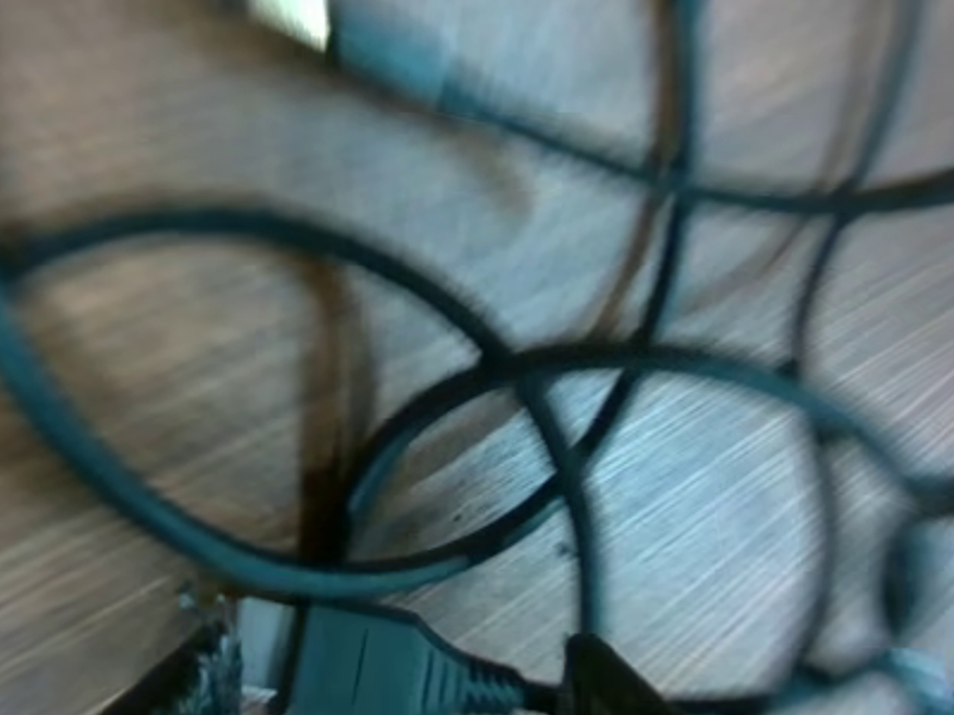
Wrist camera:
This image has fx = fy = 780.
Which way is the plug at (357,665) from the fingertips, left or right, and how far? 0.3 in to the left.
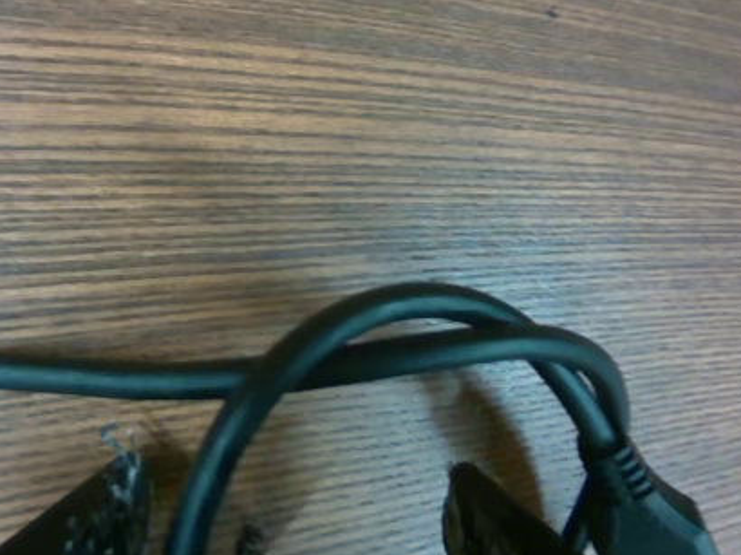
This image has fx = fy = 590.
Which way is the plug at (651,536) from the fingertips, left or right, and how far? 2.6 in to the right.
